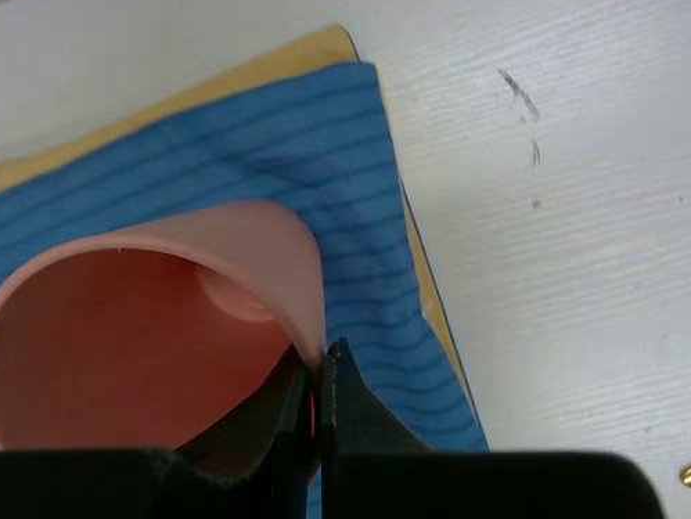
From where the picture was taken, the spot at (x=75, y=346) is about 15.9 cm away.
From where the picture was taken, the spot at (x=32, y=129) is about 28.2 cm away.
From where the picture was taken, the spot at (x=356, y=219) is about 24.0 cm away.
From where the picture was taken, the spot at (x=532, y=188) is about 25.4 cm away.
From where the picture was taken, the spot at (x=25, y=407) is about 13.9 cm away.
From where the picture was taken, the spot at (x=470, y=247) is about 26.2 cm away.
